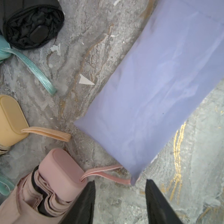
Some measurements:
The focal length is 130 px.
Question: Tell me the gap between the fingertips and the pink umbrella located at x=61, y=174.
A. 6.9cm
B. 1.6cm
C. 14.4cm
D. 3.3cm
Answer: A

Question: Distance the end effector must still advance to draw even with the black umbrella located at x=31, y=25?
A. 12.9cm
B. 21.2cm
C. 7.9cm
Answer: C

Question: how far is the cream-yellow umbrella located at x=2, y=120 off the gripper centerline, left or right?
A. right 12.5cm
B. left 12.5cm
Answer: B

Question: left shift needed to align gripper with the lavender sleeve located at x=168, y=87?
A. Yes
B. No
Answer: B

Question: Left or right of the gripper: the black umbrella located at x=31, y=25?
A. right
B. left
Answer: B

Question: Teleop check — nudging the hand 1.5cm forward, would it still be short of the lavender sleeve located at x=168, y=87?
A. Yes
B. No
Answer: A

